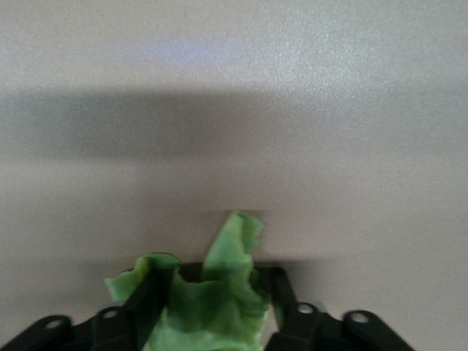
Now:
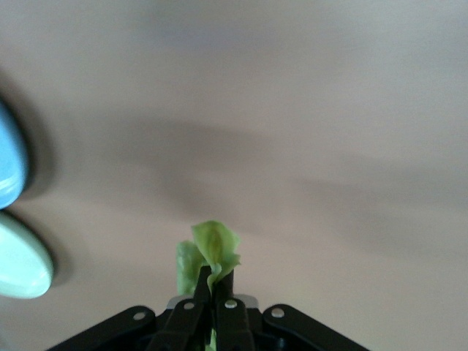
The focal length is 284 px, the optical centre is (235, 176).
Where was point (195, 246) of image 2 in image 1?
moved
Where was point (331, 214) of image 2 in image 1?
out of view
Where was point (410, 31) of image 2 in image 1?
out of view
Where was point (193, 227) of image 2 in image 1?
moved
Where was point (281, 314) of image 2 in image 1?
on the gripper
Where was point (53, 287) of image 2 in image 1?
out of view
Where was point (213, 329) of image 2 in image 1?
on the gripper
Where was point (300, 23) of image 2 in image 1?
out of view
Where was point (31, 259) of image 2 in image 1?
out of view
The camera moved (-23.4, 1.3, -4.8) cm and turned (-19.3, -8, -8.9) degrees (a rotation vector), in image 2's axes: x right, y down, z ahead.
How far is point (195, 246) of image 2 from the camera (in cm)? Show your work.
In image 1: it moved, so can't triangulate
Depth by eye ≈ 16.0 cm
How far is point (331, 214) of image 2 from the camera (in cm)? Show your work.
In image 1: out of view, so can't triangulate
Depth by eye ≈ 27.3 cm
